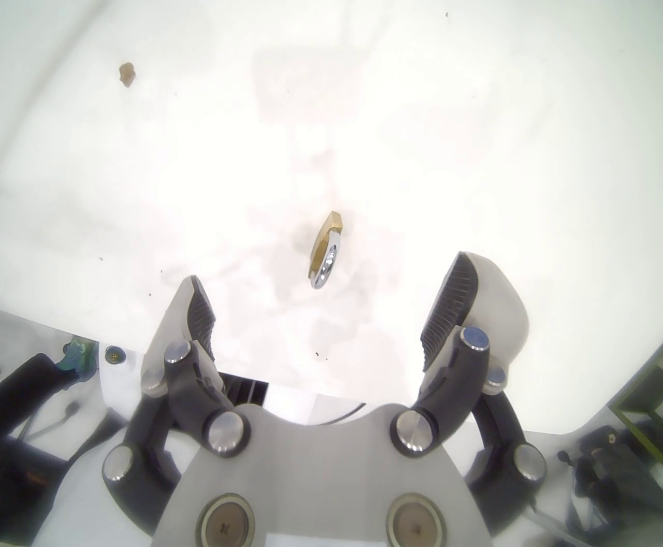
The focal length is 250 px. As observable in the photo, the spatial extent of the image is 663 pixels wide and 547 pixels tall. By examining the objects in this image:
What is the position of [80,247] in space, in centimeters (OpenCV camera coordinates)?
(-20.7, -1.7, 20.3)

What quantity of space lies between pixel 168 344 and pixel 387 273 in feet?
0.545

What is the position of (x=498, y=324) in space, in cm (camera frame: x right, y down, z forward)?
(5.6, 1.9, 7.8)

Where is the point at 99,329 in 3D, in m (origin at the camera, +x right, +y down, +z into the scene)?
(-0.222, 0.062, 0.238)

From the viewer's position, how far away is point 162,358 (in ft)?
0.275

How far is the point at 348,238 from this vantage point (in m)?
0.199

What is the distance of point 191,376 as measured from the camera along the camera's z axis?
7.7 cm

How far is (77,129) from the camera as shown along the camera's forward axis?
165 millimetres

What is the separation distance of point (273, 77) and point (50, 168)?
7.23 inches

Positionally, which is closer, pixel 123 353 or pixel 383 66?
pixel 383 66

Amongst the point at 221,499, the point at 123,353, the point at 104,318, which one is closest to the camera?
the point at 221,499

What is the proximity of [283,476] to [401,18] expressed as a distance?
220mm

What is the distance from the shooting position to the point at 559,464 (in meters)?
1.413

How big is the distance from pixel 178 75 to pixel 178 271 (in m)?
0.144

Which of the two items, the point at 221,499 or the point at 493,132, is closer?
the point at 221,499

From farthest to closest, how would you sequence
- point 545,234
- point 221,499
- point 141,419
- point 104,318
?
1. point 104,318
2. point 545,234
3. point 141,419
4. point 221,499

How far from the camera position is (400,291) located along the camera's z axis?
21.8 cm

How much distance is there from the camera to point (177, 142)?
0.170m

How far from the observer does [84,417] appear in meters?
1.096

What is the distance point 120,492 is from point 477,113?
0.811ft

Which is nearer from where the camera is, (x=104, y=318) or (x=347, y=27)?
(x=347, y=27)

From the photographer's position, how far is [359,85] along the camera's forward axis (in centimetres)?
15.5

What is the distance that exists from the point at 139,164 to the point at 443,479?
23.5cm
